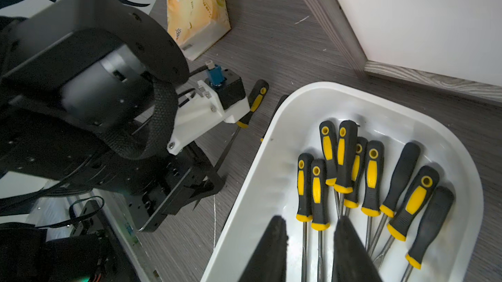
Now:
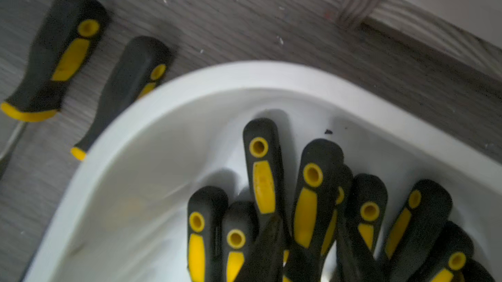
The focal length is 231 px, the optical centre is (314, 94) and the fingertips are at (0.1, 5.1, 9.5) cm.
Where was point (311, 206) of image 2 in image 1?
[342, 145]
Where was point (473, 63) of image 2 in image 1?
[413, 80]
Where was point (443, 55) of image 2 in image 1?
[400, 79]
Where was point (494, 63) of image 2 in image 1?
[424, 78]
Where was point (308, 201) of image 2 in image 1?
[341, 143]
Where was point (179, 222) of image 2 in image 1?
[294, 169]
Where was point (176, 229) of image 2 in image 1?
[293, 173]
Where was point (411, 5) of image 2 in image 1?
[380, 63]
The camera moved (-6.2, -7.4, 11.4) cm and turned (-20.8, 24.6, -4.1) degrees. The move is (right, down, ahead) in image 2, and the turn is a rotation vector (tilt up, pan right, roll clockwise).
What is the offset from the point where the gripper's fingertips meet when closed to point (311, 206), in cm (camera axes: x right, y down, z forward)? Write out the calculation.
Same point in image 1: (342, 145)
Lens distortion: small
With the camera's turn undone = (342, 145) rotated by (20.8, -24.6, 4.1) degrees = (239, 57)
Disparity in y = 57 − 206 = -149 px
Pixels from centre = 57 − 94 = -37 px
Depth = (focal length × move down − pixels from centre × move ahead) / disparity = (231 × (-7.4) − (-37) × 11.4) / (-149) = (-1709.4 − (-421.8)) / (-149) = -1287.6 / (-149) = 8.6 cm
Right of the camera ≈ -0.1 cm
Down from the camera ≈ 3.9 cm
From the fingertips = (right, down, depth) − fingertips = (-0.1, 3.9, 8.6) − (0.1, 5.1, 9.5) = (-0.2, -1.2, -0.9) cm
Would closing now pinch that exact spot? maybe
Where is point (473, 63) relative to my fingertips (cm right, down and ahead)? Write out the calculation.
Same point in image 1: (413, 80)
Lens distortion: small
With the camera's turn undone = (413, 80) rotated by (20.8, -24.6, 4.1) degrees = (315, -2)
Disparity in x = 315 − 473 = -158 px
Pixels from centre = 315 − 314 = 1 px
Depth = (focal length × move right − pixels from centre × move ahead) / disparity = (231 × (-6.2) − 1 × 11.4) / (-158) = (-1432.2 − 11.4) / (-158) = -1443.6 / (-158) = 9.1 cm
Right of the camera = (x − centre x) × depth / focal length = (473 − 314) × 9.1 / 231 = 6.3 cm
Down from the camera = (y − centre y) × depth / focal length = (63 − 94) × 9.1 / 231 = -1.2 cm
From the fingertips = (right, down, depth) − fingertips = (6.3, -1.2, 9.1) − (0.1, 5.1, 9.5) = (6.2, -6.3, -0.4) cm
Would closing now pinch that exact spot? no
